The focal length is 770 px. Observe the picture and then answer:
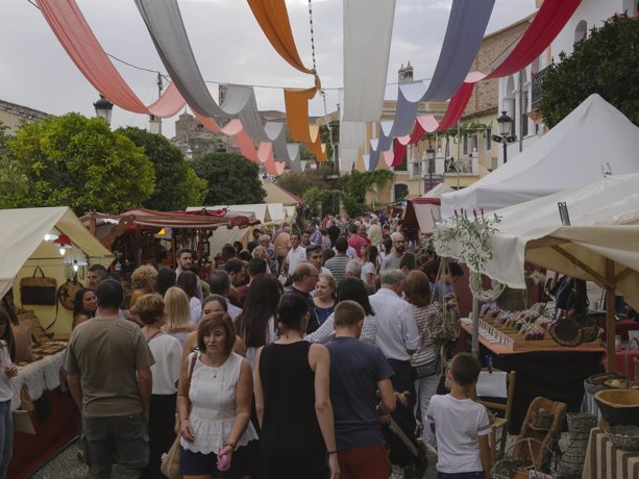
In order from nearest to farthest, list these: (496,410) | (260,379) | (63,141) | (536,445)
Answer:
1. (260,379)
2. (536,445)
3. (496,410)
4. (63,141)

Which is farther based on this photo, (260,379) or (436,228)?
(436,228)

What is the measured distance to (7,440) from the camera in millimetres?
5312

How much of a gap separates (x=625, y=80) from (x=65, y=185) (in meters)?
10.7

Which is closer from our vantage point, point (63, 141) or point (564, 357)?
point (564, 357)

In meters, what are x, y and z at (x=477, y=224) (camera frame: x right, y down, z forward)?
(1.13, -0.11, 5.47)

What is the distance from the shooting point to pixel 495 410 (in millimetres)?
7042

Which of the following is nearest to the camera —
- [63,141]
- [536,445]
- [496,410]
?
[536,445]

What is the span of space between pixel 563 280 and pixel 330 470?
18.9 ft

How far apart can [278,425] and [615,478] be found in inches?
76.0

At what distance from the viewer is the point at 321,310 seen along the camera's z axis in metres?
6.18

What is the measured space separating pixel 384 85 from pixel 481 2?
2593mm

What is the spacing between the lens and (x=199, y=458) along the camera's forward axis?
13.5 feet

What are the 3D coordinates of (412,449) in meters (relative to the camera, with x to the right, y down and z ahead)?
(0.56, 1.27, 4.63)

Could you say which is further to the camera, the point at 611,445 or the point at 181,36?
the point at 181,36

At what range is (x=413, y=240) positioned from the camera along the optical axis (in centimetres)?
1973

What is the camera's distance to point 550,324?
740 cm

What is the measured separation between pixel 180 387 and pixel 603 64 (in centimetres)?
785

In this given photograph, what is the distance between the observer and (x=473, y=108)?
175ft

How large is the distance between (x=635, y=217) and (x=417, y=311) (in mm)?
2548

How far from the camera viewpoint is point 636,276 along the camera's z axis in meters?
5.15

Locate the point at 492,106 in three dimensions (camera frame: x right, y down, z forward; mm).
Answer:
(10574, -8122, 46725)

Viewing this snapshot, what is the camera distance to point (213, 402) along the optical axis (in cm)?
405
